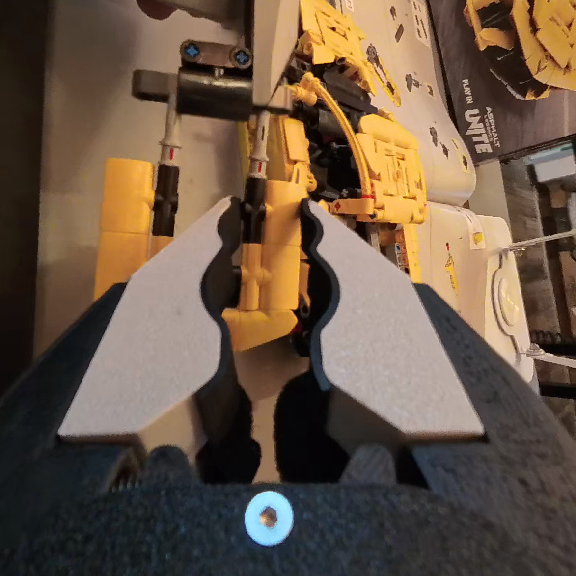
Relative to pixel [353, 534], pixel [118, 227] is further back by 2.8 in.
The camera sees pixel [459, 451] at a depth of 2.5 in.
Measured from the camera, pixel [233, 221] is 4.7 in away.
